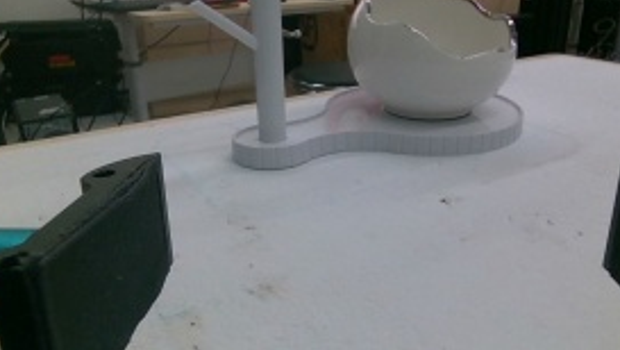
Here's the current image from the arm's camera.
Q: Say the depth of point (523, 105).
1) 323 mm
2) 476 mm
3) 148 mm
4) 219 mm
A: 2
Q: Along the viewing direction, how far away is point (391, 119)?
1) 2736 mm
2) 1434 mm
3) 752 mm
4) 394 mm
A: 4
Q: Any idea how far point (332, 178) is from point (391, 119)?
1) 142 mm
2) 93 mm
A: 2
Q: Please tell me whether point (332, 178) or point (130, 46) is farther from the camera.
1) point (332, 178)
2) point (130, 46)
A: 2
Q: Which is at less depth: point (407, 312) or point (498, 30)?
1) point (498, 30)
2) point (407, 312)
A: 2
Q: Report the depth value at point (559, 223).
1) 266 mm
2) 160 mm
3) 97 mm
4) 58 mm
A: 1
